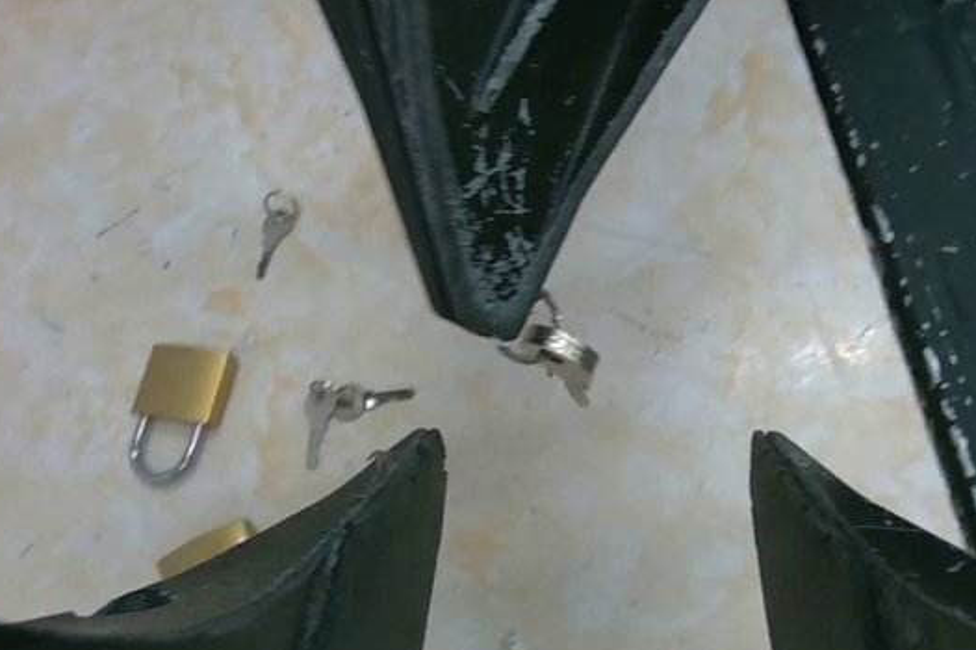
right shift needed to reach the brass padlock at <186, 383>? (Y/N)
N.
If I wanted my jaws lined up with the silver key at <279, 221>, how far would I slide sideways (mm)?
145 mm to the left or so.
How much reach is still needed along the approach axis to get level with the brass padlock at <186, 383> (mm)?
I'd say 120 mm.
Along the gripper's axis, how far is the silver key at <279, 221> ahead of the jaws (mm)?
199 mm along the approach axis.
